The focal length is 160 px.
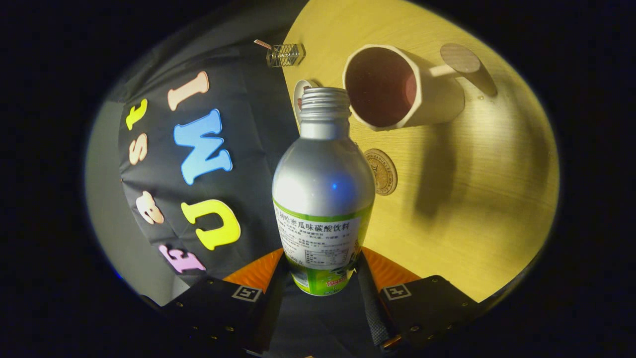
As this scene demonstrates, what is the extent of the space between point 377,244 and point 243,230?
64.2 centimetres

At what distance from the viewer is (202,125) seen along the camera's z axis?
0.577 meters

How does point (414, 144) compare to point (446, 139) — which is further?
point (414, 144)

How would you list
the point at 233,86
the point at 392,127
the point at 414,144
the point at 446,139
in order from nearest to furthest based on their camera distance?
1. the point at 392,127
2. the point at 446,139
3. the point at 414,144
4. the point at 233,86

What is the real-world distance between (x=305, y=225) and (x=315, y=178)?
29 millimetres

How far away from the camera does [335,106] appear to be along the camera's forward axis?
7.2cm

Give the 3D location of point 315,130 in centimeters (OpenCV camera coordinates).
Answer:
(-0.4, -3.2, 7.9)

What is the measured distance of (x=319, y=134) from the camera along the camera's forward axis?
7.9 centimetres

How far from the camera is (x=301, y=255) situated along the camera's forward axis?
95mm

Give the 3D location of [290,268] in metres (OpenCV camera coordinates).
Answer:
(-0.027, 0.079, 0.118)

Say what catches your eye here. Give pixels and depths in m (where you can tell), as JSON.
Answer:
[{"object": "white cup", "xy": [437, 104], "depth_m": 0.085}, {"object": "wooden table", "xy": [472, 209]}, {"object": "silver bottle", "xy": [323, 184], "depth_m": 0.073}, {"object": "round brown coaster", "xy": [382, 171], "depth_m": 0.277}, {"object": "small white dish", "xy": [299, 94]}, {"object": "clear glass holder", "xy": [285, 54]}]

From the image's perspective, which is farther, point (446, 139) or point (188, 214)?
point (188, 214)

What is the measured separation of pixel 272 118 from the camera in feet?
2.183

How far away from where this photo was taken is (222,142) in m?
0.625

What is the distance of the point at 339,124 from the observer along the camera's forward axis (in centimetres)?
7.8

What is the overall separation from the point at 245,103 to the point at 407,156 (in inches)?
29.48

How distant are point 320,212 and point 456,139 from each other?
18.2 centimetres

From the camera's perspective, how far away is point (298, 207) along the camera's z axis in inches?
3.02
